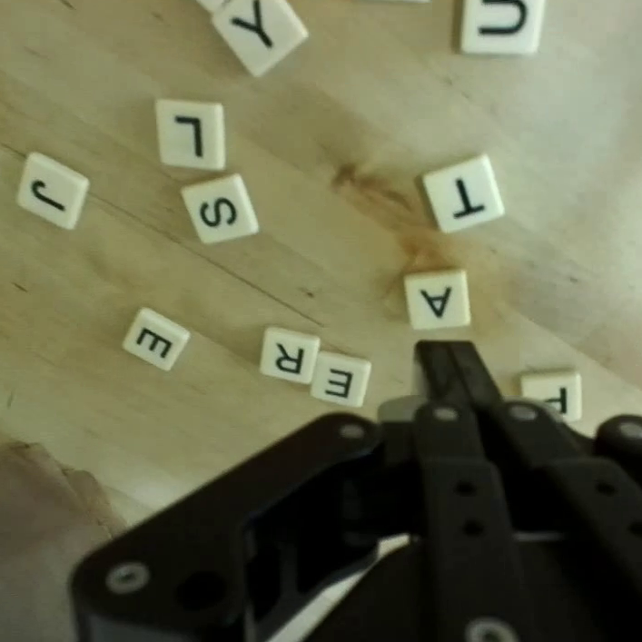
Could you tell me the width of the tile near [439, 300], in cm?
Roughly 1.9 centimeters
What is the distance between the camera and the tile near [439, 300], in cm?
Roughly 20.8 centimeters
